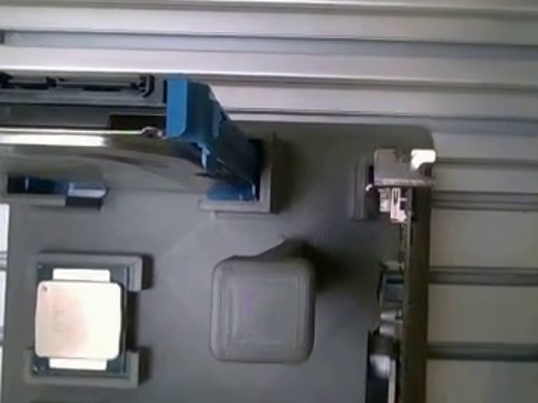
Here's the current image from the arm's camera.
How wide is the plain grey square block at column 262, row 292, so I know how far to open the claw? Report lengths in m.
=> 0.028
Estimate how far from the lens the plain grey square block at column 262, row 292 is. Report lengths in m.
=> 0.165
